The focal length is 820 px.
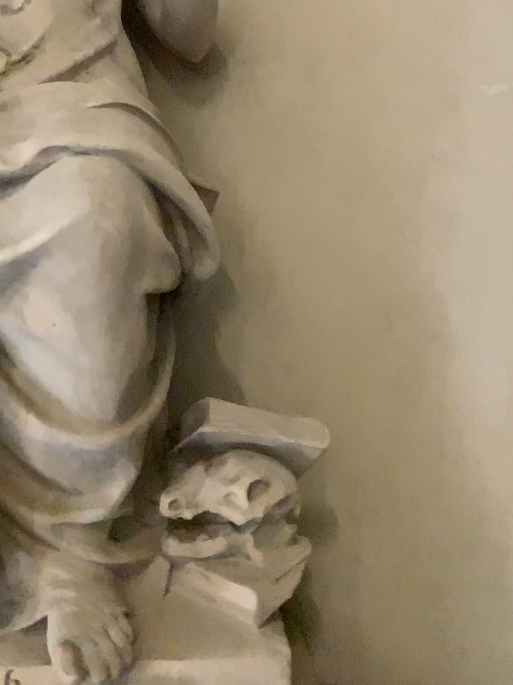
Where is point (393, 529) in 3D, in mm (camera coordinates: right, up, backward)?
(441, -601, -2668)

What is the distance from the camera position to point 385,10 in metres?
2.74

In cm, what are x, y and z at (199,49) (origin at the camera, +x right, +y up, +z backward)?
(-19, 97, -269)

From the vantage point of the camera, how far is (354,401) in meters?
2.76

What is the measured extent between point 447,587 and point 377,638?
310 millimetres

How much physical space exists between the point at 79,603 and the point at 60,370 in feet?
1.86

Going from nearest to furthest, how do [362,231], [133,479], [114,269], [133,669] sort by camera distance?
[114,269] → [133,669] → [133,479] → [362,231]

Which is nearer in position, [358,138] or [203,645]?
[203,645]

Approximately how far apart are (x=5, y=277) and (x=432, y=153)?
1483 mm

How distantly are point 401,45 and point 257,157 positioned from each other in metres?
0.63

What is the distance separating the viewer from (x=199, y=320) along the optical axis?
2.96 m

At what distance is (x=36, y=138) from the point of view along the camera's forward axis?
1.88 meters

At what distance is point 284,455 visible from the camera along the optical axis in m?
2.26

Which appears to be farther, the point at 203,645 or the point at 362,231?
the point at 362,231

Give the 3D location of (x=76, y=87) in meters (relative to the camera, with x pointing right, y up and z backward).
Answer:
(-0.47, 0.66, -2.14)

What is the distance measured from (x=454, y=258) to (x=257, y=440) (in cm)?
87

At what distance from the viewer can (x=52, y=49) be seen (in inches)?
89.2

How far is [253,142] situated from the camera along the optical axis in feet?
9.63

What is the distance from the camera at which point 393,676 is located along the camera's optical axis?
8.68ft

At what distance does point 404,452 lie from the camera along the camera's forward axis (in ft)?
8.70

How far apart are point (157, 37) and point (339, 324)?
3.96 ft

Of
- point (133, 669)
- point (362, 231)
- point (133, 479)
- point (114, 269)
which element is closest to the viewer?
point (114, 269)

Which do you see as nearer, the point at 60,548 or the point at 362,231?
the point at 60,548
